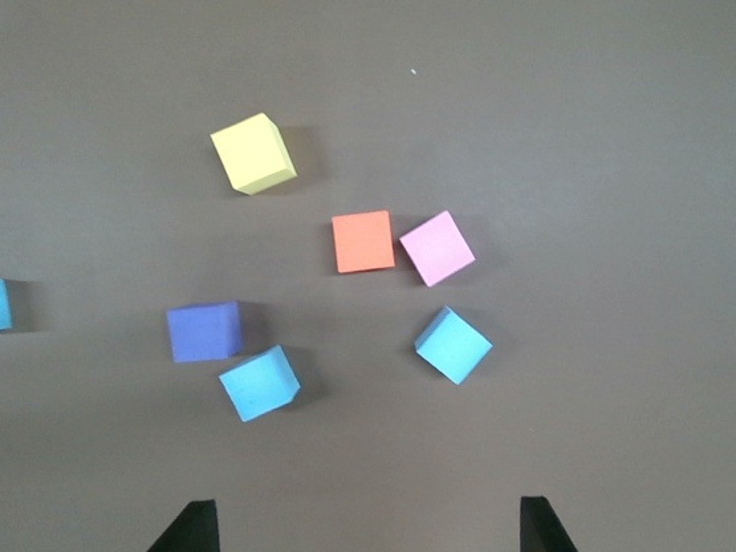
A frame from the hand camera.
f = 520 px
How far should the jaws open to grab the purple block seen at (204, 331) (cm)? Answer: Roughly 7.4 cm.
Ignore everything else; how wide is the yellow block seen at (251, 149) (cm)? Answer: Roughly 6.7 cm.
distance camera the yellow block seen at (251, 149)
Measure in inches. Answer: Roughly 21.0 in.
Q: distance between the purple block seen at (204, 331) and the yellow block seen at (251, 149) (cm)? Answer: Roughly 20.1 cm.
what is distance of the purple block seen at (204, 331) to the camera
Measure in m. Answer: Roughly 0.562 m.
